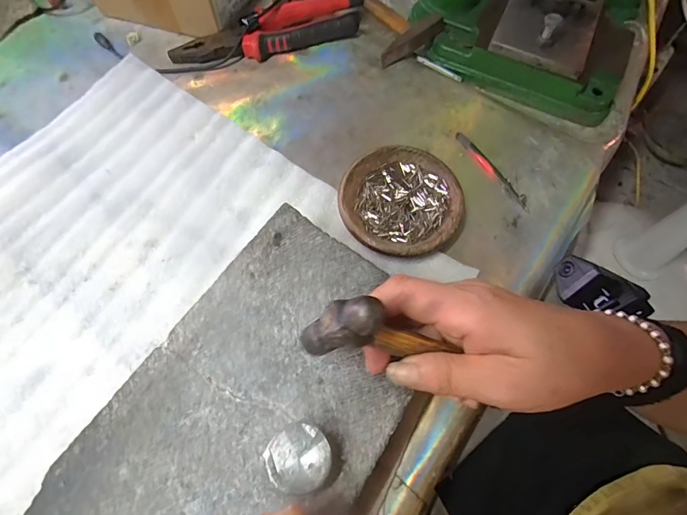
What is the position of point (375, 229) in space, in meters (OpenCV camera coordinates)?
(0.029, -0.025, 0.342)

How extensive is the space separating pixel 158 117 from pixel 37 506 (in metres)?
0.334

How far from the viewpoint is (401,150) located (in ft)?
1.229

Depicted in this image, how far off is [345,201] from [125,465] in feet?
0.798

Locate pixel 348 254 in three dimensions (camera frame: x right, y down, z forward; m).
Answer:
(0.005, -0.002, 0.278)

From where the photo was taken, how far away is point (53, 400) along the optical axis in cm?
29.3

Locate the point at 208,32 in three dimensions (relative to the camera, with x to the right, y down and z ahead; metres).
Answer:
(-0.152, -0.256, 0.448)

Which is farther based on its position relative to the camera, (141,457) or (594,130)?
(594,130)

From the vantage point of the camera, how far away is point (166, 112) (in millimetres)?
407

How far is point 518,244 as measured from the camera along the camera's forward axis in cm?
34.9

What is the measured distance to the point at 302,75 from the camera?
17.06 inches

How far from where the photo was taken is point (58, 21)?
47.3cm

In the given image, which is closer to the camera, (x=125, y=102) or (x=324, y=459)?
(x=324, y=459)

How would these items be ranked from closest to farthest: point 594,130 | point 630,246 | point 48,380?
point 48,380, point 594,130, point 630,246

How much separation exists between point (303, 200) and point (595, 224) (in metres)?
0.822

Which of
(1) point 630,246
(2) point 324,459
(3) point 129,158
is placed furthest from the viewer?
(1) point 630,246

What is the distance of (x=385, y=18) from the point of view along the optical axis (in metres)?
0.462

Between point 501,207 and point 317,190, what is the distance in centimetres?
17.6

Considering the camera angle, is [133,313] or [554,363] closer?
[554,363]

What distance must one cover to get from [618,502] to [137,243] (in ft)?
1.551

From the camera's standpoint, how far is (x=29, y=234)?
1.127 feet

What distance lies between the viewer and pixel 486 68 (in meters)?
0.435

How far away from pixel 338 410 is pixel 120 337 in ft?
0.617
